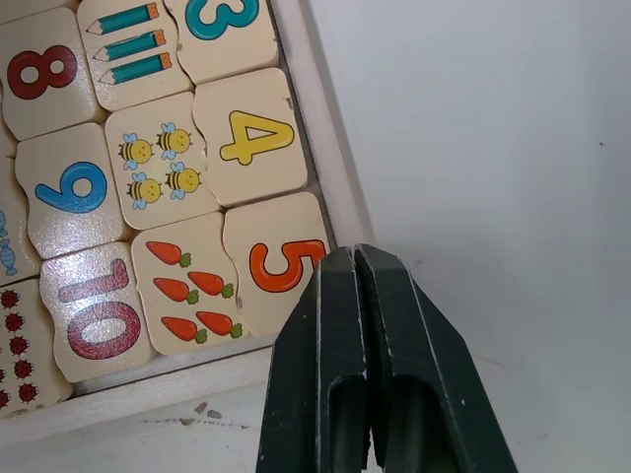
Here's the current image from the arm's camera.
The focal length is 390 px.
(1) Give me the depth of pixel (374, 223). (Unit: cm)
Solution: roughly 11.3 centimetres
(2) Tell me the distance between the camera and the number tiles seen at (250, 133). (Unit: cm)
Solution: roughly 11.0 centimetres
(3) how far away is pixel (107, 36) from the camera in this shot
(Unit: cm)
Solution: roughly 11.2 centimetres
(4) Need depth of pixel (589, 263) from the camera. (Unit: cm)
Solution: roughly 11.2 centimetres
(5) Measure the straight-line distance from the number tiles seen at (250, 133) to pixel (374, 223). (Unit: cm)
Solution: roughly 4.4 centimetres
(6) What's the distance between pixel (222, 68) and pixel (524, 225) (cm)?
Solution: roughly 10.0 centimetres
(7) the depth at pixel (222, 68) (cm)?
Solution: roughly 11.1 centimetres
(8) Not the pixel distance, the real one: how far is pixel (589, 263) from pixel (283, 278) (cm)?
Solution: roughly 8.9 centimetres
